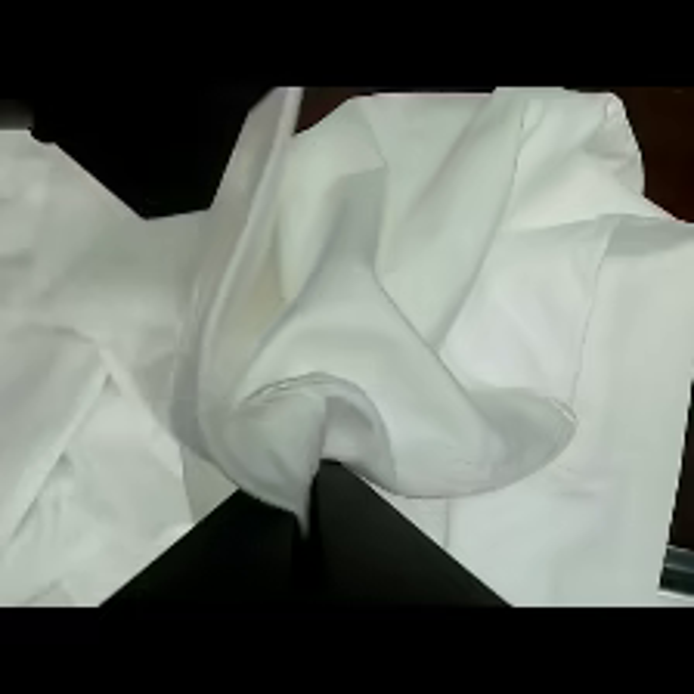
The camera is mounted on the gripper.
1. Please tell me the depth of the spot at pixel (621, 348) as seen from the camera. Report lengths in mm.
roughly 333 millimeters
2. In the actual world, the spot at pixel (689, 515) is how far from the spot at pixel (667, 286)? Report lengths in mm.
roughly 112 millimeters
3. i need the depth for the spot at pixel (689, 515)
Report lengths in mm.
roughly 344 millimeters
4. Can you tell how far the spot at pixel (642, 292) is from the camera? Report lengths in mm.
roughly 323 millimeters
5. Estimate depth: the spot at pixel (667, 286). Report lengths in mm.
roughly 321 millimeters
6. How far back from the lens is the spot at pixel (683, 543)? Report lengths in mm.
roughly 346 millimeters
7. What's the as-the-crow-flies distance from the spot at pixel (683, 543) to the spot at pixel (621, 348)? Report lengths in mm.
roughly 101 millimeters
